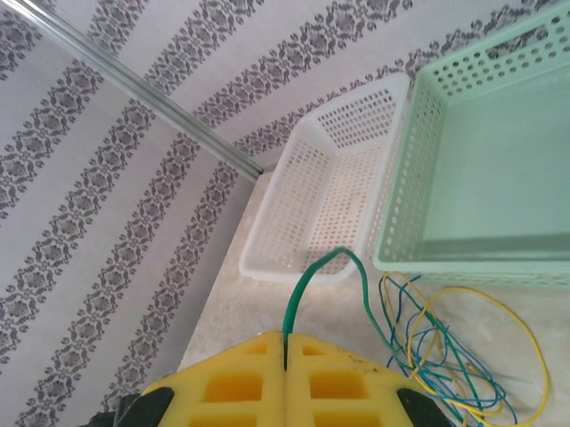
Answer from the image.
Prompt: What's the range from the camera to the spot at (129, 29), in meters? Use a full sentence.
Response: The spot at (129, 29) appears at a camera distance of 0.695 meters.

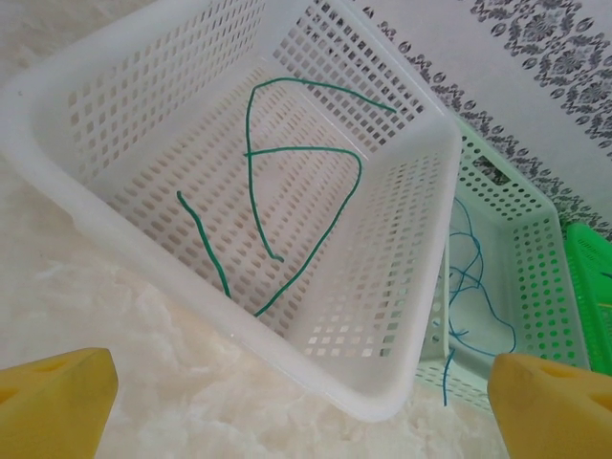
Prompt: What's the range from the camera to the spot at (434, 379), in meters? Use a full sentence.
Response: The spot at (434, 379) appears at a camera distance of 0.344 meters.

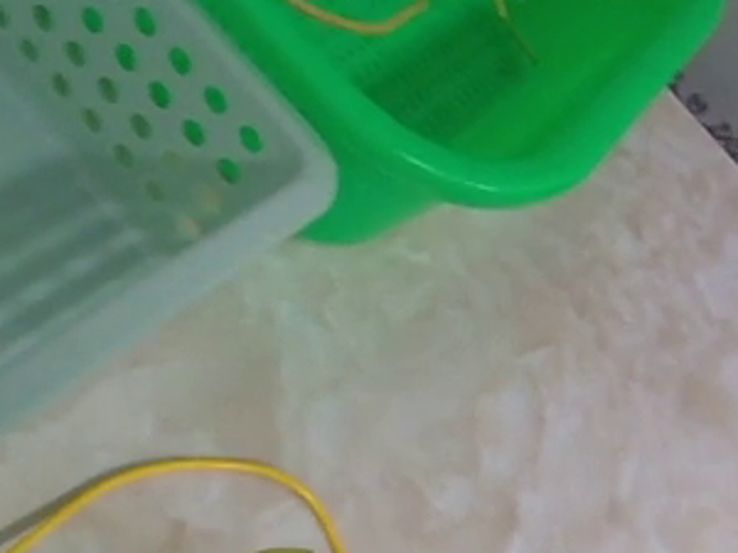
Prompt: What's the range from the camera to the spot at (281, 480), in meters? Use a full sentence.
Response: The spot at (281, 480) appears at a camera distance of 0.300 meters.

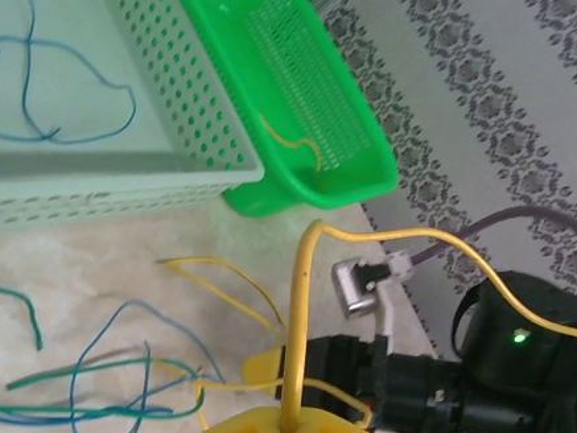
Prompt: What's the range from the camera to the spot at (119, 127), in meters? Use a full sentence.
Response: The spot at (119, 127) appears at a camera distance of 0.466 meters.

